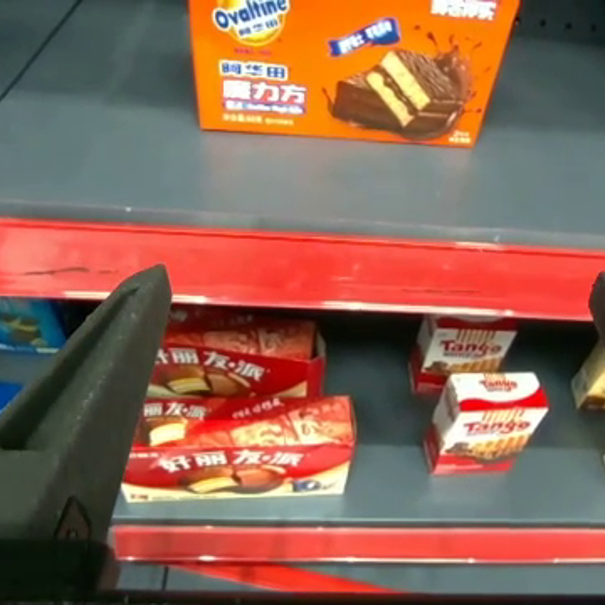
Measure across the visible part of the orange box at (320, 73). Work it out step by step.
Real size ≈ 17.7 cm
Endpoints: (195, 73), (496, 73)
Apparent size = 496 − 195 = 301 px
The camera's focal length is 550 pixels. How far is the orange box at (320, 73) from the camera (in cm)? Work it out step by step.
Distance = focal length × real size ÷ apparent size = 550 × 17.7 ÷ 301 = 32.3 cm
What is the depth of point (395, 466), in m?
0.65
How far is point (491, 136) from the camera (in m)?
0.38
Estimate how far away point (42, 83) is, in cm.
37.1
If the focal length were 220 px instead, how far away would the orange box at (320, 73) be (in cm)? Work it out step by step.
Distance = focal length × real size ÷ apparent size = 220 × 17.7 ÷ 301 = 12.9 cm
